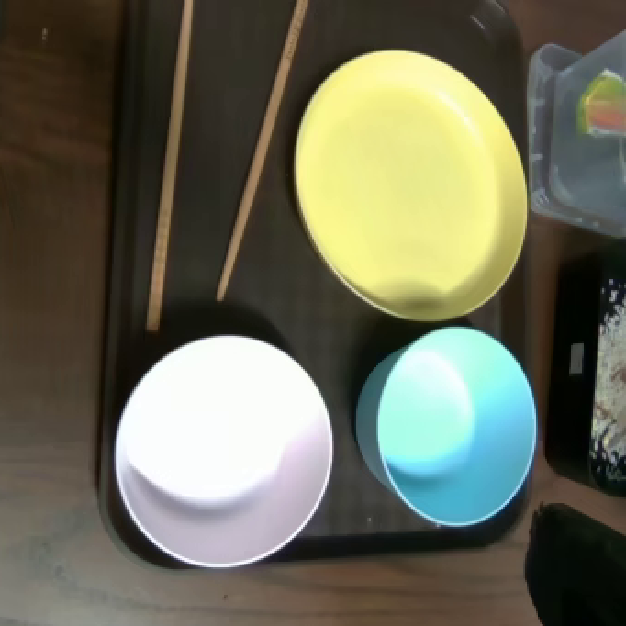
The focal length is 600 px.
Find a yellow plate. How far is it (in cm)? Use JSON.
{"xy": [410, 186], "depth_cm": 41.6}
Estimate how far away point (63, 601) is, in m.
0.325
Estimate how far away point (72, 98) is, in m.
0.345
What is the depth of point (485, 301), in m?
0.415
